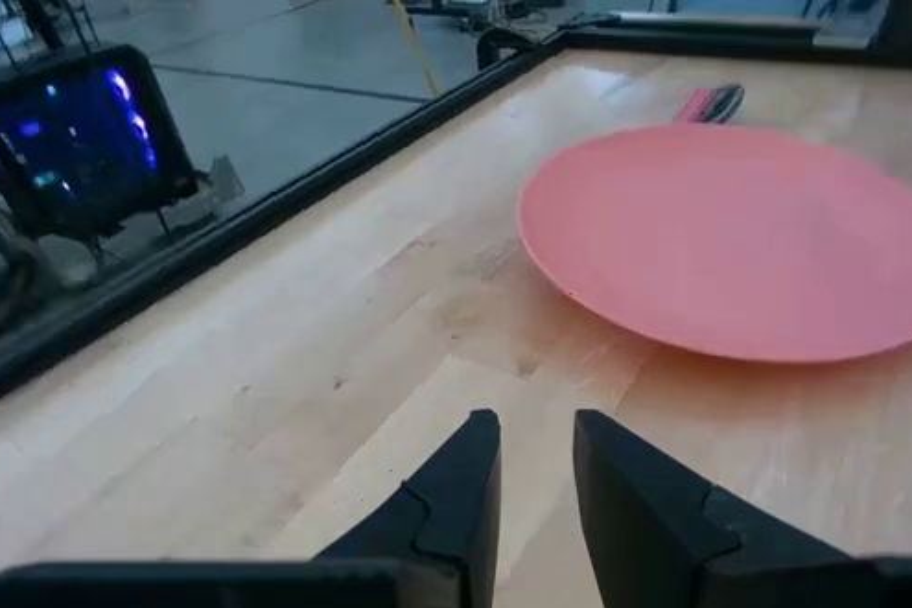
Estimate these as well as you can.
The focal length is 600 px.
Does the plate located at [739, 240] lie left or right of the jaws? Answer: Right
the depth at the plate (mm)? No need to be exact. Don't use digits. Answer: Three hundred eighty-three millimetres
